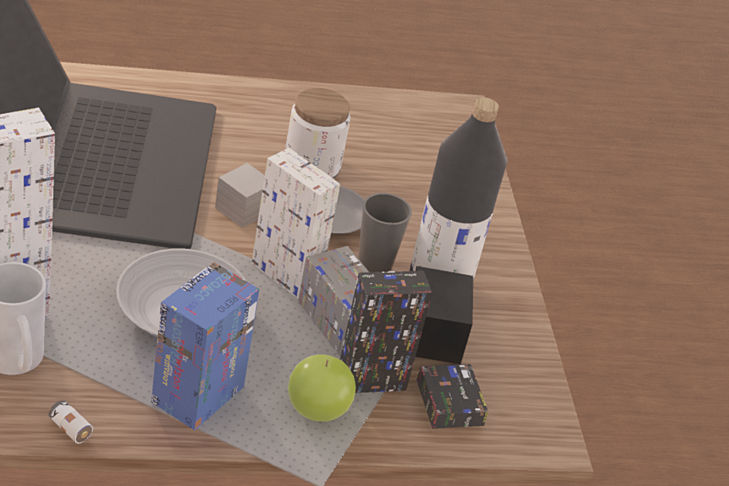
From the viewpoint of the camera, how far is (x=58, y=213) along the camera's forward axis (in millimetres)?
1904

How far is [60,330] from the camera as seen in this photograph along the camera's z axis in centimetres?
175.5

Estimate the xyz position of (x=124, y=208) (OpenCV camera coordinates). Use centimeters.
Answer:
(-33.0, -4.8, 193.4)

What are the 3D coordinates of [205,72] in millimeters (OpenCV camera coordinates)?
(-422, -453, 3731)

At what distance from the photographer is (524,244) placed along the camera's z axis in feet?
6.71

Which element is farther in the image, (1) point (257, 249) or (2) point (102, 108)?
(2) point (102, 108)

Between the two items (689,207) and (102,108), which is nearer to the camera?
(102,108)

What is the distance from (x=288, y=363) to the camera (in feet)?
5.83

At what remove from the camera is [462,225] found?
1807 mm

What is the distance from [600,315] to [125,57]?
1.43 metres

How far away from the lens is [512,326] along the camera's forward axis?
190.3 centimetres

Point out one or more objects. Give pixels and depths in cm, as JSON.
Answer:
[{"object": "block", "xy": [240, 194], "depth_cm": 193.8}, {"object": "battery", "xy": [71, 421], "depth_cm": 161.7}]

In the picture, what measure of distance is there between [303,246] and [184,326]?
11.08 inches

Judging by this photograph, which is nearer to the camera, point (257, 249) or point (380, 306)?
point (380, 306)

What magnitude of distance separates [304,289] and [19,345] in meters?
0.38

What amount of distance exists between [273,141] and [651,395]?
1303 millimetres

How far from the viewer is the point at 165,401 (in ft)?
5.48

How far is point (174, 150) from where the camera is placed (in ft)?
6.73
